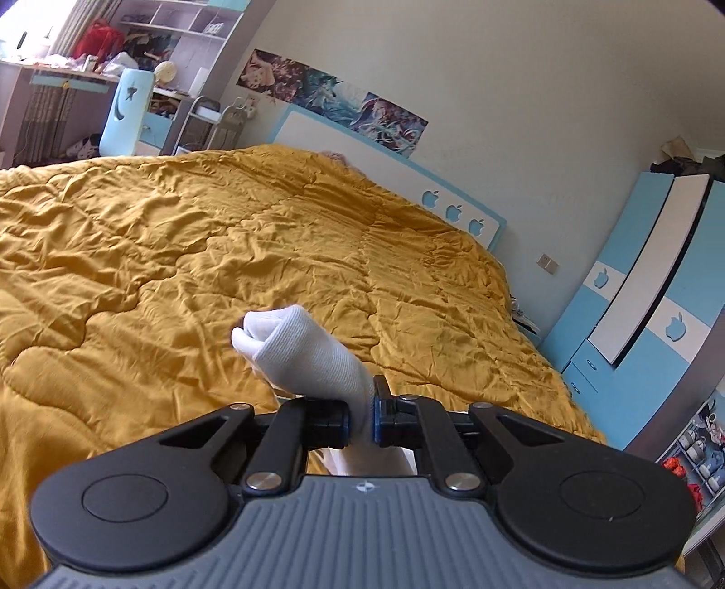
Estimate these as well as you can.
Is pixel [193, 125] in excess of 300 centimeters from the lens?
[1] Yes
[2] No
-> 2
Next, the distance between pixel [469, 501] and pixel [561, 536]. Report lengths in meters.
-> 0.020 meters.
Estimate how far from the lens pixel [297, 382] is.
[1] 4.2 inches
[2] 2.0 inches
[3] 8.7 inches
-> 1
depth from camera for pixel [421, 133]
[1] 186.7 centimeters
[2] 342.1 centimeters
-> 1
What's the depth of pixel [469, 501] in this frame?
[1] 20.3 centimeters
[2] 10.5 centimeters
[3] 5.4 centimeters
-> 3
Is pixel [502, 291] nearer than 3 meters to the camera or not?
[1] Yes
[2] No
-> 1
